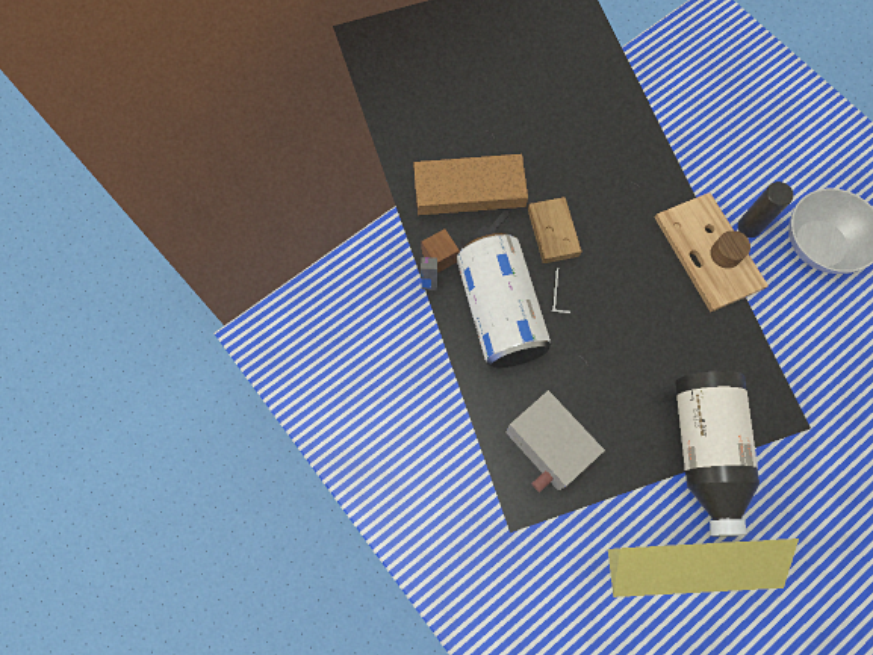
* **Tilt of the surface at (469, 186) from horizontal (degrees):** 0
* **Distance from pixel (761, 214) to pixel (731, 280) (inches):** 2.9
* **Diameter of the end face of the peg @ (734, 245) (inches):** 1.3
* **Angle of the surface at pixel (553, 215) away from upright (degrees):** 90
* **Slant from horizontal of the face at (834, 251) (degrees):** 0
